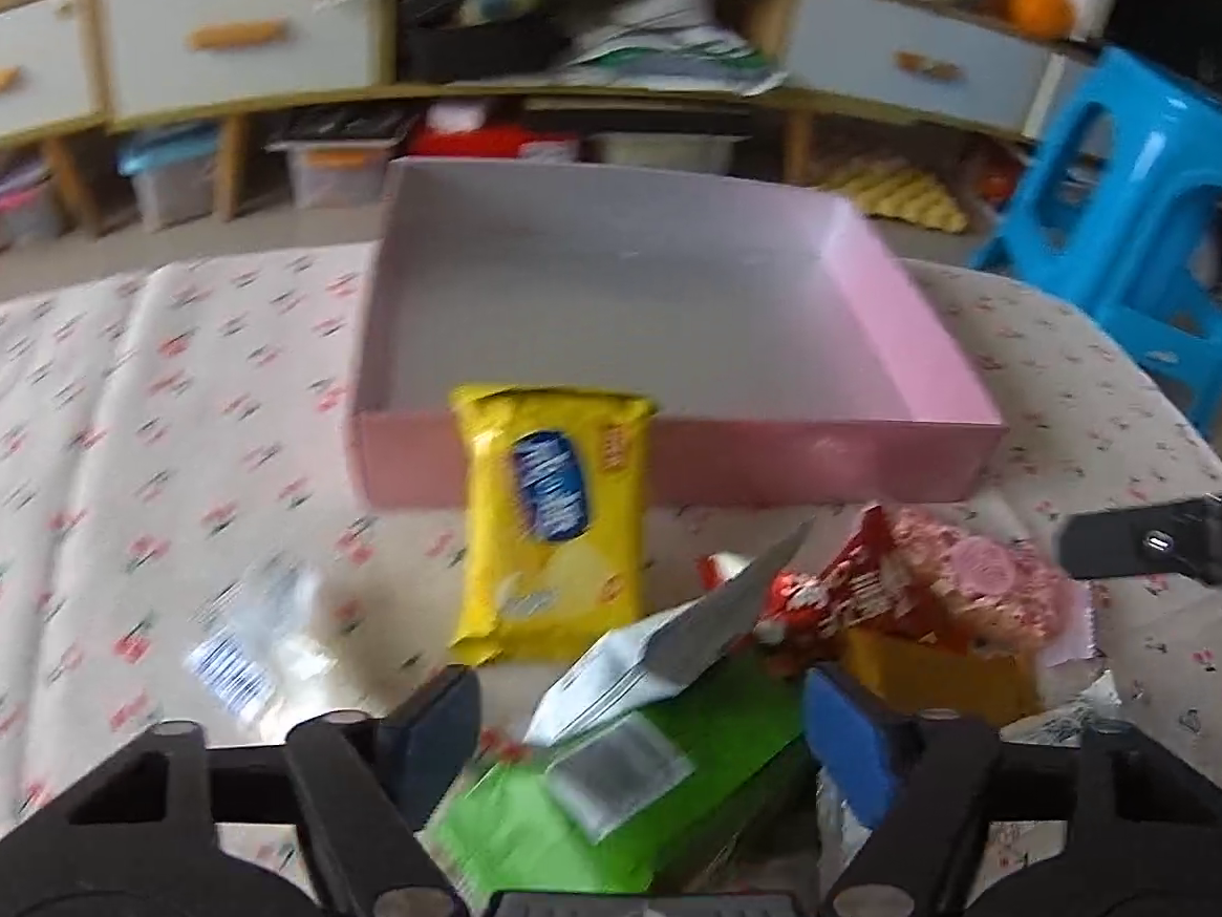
In a left-to-right mirrored copy of this picture, which half holds the part of the pink box at column 802, row 372: left or right?
=> Left.
Would the horizontal pixel coordinate of the centre be smaller than that of the pink box at column 802, row 372?
=> Yes.
